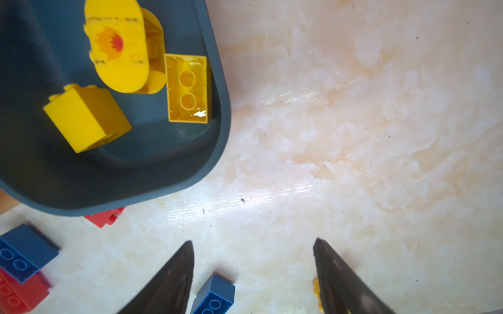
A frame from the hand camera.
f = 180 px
> My fingers vs the dark tub at (190, 174): how far apart, left to right? [metres]
left: 0.041 m
> What's the distance to the dark tub at (190, 174) from the camera position? [metres]
approx. 0.118 m
> Operator here: in the gripper camera, should I jog up or down to aim at the dark tub at (190, 174)?
up
